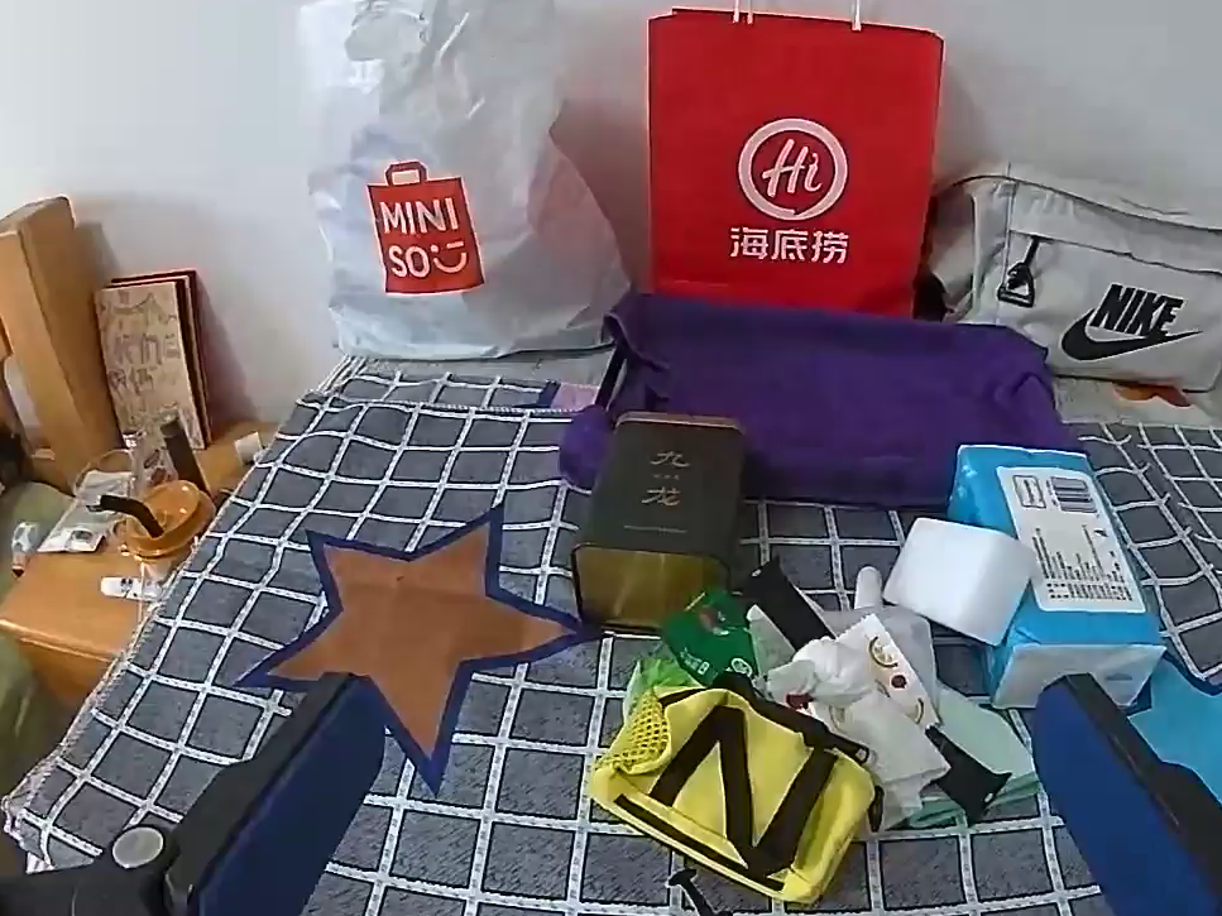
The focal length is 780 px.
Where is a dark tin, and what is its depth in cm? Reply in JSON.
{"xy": [661, 516], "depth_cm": 39.0}
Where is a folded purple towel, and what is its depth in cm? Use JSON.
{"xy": [835, 389], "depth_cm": 60.5}
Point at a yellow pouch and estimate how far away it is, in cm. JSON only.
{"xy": [743, 786], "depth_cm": 29.0}
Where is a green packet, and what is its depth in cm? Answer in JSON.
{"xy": [709, 636], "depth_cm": 35.9}
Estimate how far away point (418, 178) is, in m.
0.500
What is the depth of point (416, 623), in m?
0.397
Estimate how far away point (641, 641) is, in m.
0.400
